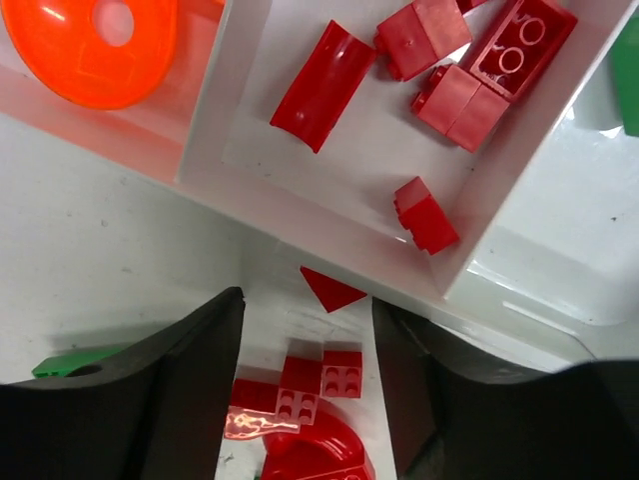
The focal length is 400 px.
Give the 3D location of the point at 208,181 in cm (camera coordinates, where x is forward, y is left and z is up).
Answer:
(11.5, 3.3, 1.8)

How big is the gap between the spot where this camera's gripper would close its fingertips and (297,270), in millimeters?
10

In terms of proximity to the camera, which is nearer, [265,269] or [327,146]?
[327,146]

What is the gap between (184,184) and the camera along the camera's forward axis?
107 millimetres

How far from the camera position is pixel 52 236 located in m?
0.151

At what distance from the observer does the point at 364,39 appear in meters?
0.114

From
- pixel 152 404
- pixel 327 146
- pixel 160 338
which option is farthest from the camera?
pixel 327 146

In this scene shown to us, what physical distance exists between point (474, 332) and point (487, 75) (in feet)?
0.237

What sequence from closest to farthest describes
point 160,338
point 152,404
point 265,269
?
point 152,404, point 160,338, point 265,269

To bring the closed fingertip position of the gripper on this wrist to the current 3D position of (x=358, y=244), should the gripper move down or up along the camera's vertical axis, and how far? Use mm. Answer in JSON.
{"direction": "up", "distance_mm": 19}

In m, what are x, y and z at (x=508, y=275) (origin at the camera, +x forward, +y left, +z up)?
(0.140, -0.067, -0.012)

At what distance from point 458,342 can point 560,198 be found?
7.1cm

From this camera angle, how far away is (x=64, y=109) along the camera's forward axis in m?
0.122

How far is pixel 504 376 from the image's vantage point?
0.209 feet

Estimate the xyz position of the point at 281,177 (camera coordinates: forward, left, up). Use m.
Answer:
(0.134, 0.014, 0.022)

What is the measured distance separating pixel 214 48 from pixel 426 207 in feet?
0.224

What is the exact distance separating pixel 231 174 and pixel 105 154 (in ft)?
0.120

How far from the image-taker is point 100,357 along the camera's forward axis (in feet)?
0.545

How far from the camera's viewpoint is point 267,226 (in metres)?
0.106

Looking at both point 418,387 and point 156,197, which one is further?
point 156,197

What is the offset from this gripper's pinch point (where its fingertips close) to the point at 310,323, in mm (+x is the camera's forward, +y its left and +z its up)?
(9, -1, -13)

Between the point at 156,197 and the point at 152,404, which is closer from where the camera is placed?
the point at 152,404

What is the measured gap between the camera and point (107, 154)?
0.106 metres

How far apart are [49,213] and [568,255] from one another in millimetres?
189

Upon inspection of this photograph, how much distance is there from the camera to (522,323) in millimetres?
122

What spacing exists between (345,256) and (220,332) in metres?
0.041

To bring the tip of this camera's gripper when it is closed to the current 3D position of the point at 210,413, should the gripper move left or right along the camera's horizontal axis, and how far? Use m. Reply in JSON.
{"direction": "left", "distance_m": 0.023}
